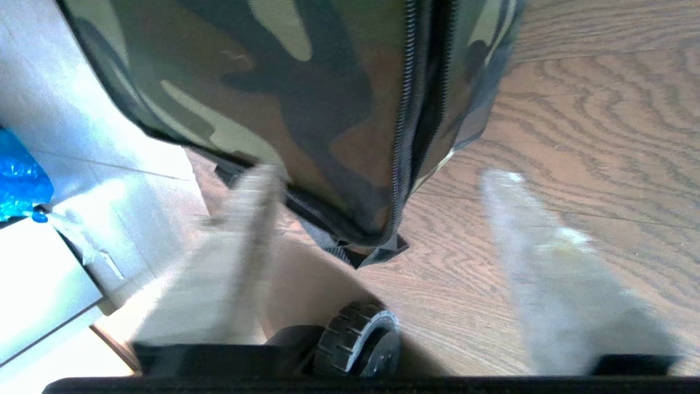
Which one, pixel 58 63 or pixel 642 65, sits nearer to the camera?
pixel 642 65

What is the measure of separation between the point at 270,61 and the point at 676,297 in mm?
352

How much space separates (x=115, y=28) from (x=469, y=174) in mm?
305

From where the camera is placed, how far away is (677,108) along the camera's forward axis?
0.23 meters

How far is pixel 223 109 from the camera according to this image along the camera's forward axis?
0.23m

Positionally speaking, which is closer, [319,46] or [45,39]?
[319,46]

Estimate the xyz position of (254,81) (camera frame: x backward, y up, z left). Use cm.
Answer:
(-20.0, 6.6, 5.5)

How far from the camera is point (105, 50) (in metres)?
0.27

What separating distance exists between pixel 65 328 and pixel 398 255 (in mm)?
2306

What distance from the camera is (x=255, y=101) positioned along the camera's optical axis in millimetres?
211

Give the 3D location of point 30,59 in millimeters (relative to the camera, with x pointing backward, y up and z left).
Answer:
(-912, 361, 831)

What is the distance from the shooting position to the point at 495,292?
39.0 centimetres

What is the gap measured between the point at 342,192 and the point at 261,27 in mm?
100

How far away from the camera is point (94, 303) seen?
201.9 centimetres

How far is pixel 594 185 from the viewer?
0.28m

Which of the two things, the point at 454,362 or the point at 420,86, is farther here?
the point at 454,362

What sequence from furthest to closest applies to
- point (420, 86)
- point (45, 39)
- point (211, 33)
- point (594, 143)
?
1. point (45, 39)
2. point (594, 143)
3. point (211, 33)
4. point (420, 86)

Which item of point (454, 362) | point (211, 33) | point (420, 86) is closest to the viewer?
point (420, 86)

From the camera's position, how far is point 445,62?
0.14 meters

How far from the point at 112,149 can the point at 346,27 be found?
929 mm

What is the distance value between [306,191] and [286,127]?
5.0 cm

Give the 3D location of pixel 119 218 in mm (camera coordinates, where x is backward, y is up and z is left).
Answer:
(-1114, -62, 734)

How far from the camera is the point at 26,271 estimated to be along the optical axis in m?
1.76
